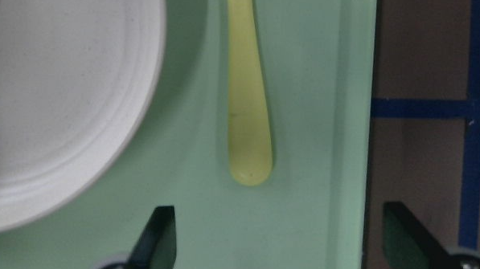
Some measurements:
Aligning the TCP with the fork at (x=245, y=48) requires a shift to the left.
Aligning the TCP with the plate at (x=62, y=48) requires a shift to the left.
Seen from the wrist camera, the plate at (x=62, y=48) sits off the gripper axis vertically, at 71 mm up.
The fork at (x=245, y=48) sits 190 mm from the camera.
